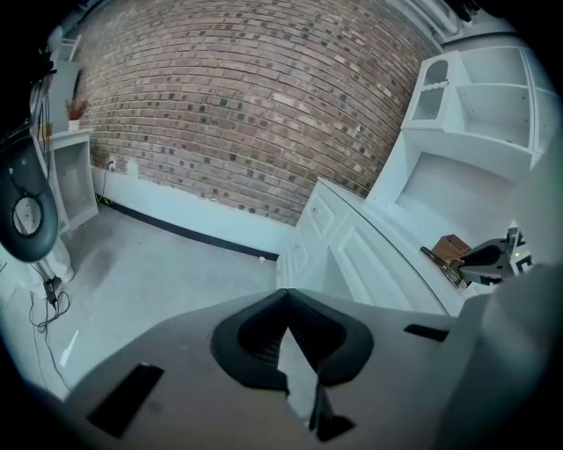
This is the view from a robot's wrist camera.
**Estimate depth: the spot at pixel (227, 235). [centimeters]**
94.8 centimeters

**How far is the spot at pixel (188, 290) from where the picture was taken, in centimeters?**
62.3 centimeters

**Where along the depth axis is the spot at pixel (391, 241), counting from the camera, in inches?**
8.6 inches

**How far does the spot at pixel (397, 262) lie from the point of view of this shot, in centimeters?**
19.4 centimeters

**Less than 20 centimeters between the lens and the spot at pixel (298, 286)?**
Nope

